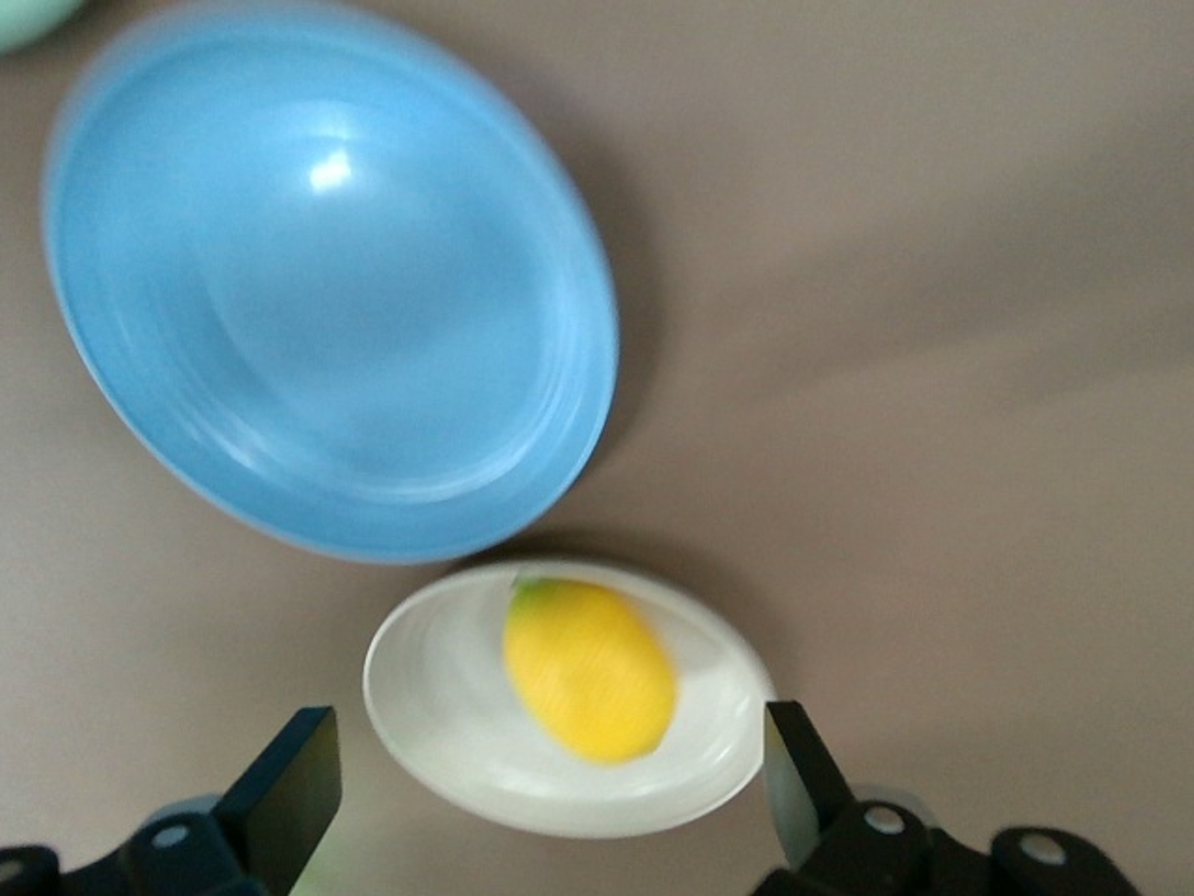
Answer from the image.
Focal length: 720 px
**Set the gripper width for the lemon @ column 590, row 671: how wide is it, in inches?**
2.4 in

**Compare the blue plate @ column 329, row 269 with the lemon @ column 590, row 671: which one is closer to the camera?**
the blue plate

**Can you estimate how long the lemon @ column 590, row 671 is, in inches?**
3.6 in

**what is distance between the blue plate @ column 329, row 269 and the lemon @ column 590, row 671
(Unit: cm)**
18.4 cm

